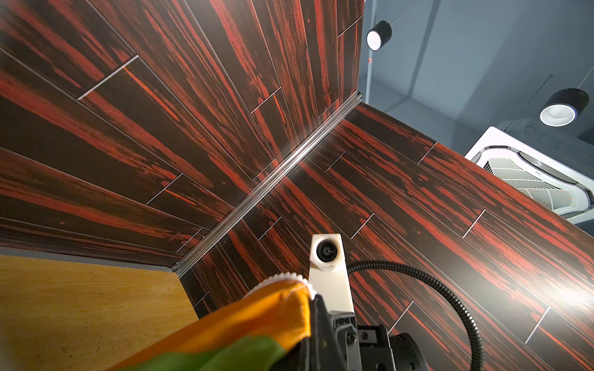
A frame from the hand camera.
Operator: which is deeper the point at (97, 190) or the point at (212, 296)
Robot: point at (212, 296)
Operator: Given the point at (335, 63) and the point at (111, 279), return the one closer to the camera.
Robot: point at (111, 279)
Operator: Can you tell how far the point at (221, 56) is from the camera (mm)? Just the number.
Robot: 423
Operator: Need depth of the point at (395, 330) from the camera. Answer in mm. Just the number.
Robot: 555
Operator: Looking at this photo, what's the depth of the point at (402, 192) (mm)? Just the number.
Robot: 688
